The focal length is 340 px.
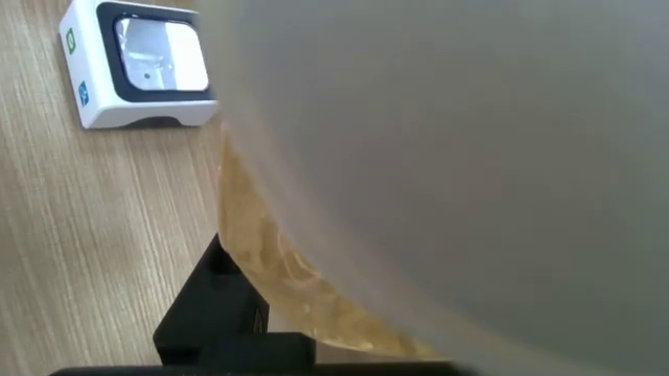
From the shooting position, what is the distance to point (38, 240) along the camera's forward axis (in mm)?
250

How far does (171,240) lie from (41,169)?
0.113 meters

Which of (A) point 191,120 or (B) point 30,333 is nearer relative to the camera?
(B) point 30,333

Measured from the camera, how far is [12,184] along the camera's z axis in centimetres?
24.4

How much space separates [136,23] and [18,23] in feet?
0.289

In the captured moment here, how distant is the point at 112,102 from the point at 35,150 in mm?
69

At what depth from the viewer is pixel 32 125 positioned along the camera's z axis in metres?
0.258

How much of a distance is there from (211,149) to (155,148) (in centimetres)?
5.7

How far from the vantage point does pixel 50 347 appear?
9.66 inches

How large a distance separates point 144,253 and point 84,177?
0.263 feet

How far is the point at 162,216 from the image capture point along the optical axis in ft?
1.031

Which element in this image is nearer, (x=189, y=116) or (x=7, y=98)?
(x=7, y=98)

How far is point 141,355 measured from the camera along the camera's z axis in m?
0.283

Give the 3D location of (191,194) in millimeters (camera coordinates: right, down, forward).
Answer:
(-143, 7, 338)

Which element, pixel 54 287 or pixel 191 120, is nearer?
pixel 54 287

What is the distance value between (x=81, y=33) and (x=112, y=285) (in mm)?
196

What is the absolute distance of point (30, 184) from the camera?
9.91 inches

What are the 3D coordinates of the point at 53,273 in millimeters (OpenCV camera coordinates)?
(-212, 64, 253)

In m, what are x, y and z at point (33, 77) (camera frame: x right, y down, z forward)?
(-0.237, -0.087, 0.264)

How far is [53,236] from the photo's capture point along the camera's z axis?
256mm

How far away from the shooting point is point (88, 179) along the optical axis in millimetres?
278
